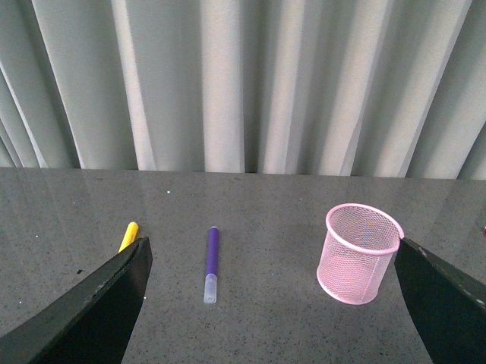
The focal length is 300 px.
Operator: Pushing it away from the image centre, which direction does the pink cup go: left or right?
Robot: right
Operator: If the pink cup were moved to the opposite side of the gripper, would it then be to the right of the gripper from the camera's view?
Robot: no
